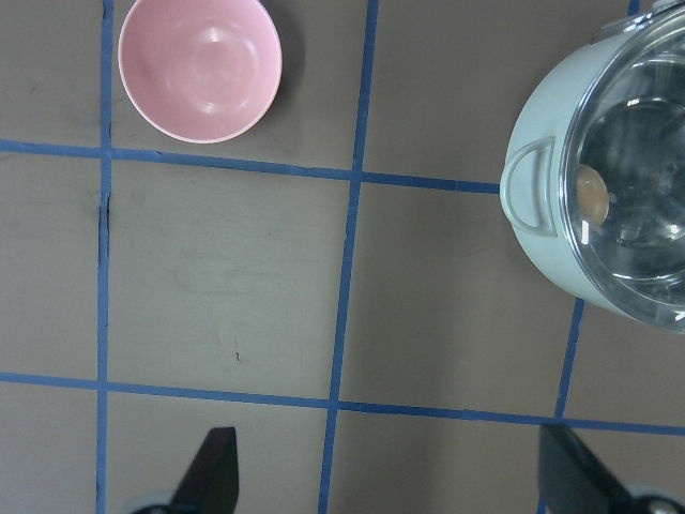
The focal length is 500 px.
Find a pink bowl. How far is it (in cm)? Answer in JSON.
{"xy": [198, 59], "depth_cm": 45.2}
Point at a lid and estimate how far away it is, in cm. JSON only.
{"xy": [624, 149], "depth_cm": 44.1}
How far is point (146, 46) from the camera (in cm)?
42.4
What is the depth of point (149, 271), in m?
0.492
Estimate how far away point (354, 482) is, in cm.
53.5
